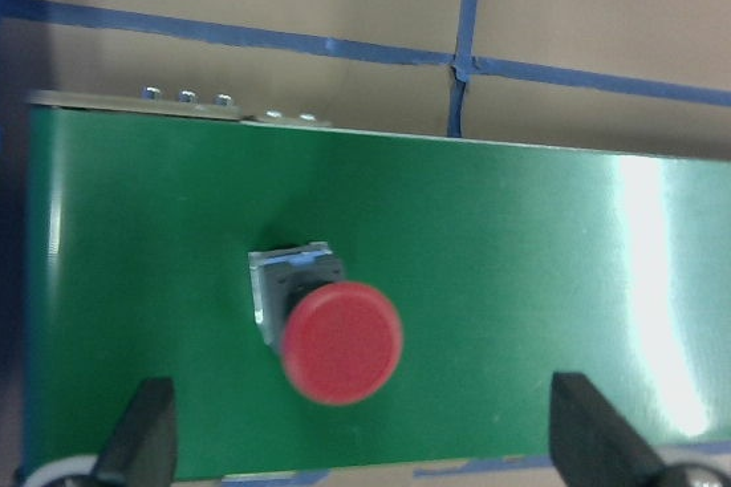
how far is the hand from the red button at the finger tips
Right now, the red button is 0.049 meters from the gripper tips.

